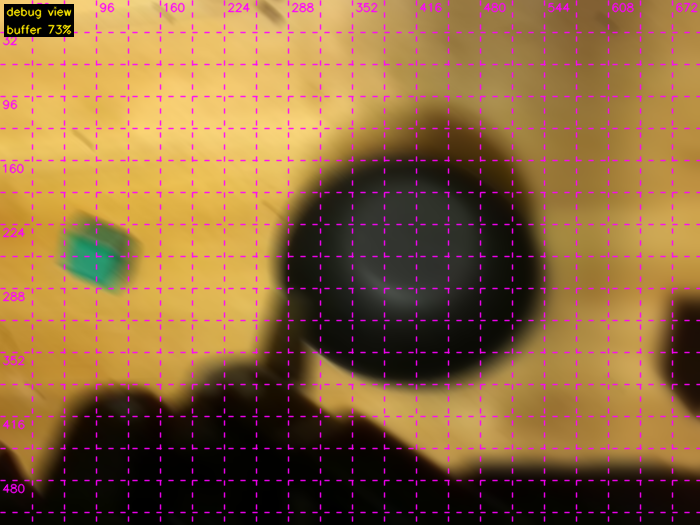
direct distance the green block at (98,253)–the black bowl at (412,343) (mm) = 253
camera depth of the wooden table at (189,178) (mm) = 504
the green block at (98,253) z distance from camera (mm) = 514
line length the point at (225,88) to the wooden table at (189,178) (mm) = 76
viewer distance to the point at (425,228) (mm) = 481
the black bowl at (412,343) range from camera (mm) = 502
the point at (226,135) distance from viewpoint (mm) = 483
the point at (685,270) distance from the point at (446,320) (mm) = 175
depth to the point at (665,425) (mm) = 523
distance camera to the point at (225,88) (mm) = 469
